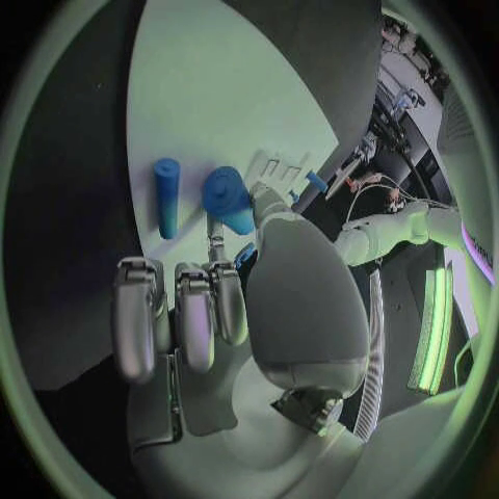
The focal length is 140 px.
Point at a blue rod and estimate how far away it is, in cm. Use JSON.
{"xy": [166, 197], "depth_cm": 7.1}
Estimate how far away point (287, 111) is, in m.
0.10
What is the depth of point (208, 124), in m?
0.07
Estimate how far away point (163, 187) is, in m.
0.07
